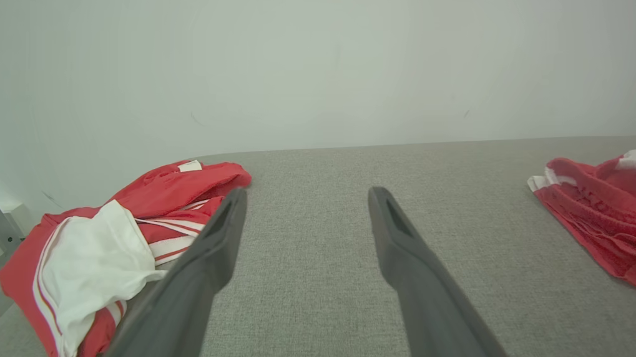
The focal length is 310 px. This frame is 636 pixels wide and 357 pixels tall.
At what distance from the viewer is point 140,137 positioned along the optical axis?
26.58 inches

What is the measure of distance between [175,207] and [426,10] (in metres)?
0.555

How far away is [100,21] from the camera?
1.888 feet

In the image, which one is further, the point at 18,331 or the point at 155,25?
the point at 155,25

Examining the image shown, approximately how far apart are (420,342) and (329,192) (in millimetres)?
294

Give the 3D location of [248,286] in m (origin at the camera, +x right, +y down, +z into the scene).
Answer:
(-0.059, 0.092, 0.250)

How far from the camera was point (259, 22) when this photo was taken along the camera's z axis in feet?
1.898

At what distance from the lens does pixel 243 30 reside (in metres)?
0.584

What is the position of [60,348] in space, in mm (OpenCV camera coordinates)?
(-174, 115, 184)

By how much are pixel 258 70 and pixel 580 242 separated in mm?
568

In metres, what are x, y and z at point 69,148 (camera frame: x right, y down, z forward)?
(-0.600, -0.073, 0.687)

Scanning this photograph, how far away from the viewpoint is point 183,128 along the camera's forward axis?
2.184 feet

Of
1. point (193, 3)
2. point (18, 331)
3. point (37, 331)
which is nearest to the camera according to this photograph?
point (37, 331)

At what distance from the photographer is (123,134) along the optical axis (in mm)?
673

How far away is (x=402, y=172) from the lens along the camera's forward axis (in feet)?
1.294

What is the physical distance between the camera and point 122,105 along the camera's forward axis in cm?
64.5

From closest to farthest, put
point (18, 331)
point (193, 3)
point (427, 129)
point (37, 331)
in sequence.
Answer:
point (37, 331)
point (18, 331)
point (193, 3)
point (427, 129)

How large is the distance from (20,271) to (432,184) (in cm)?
42.4

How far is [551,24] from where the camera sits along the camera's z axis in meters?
0.577

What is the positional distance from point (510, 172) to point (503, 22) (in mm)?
363

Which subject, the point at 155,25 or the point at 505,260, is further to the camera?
the point at 155,25

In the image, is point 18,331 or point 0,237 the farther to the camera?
point 0,237

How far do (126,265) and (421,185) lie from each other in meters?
0.315
